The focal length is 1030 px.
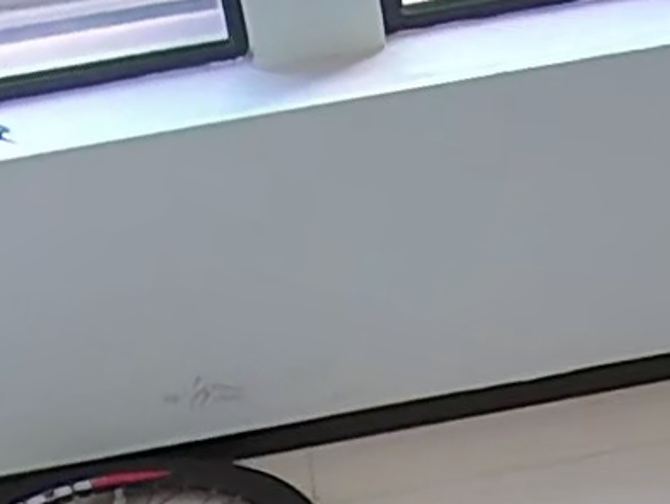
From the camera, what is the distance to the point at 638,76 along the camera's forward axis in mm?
1400

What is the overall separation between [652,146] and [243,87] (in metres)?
0.588

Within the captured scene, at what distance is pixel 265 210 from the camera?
1471 mm

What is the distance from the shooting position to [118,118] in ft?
4.402

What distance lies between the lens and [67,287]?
146.9 cm

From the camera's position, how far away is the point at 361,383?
161.5 cm

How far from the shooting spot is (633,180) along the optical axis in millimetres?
1503

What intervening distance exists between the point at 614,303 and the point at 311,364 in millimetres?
480

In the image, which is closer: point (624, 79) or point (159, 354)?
point (624, 79)

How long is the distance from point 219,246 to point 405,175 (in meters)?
0.287

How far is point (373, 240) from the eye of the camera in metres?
1.539

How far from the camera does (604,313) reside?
1.601 metres

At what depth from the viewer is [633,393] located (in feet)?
5.267

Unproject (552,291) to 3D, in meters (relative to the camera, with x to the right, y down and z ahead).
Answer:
(0.338, 0.061, 1.589)

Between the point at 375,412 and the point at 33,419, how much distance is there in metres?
0.517

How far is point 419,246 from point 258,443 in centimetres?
39.0

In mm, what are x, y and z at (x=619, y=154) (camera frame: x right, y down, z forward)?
(411, -141, 1475)

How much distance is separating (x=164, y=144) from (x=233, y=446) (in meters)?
0.501

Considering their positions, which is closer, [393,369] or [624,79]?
[624,79]

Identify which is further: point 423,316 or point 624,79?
point 423,316

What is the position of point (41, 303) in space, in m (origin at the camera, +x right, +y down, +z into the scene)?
(-0.415, 0.072, 1.472)
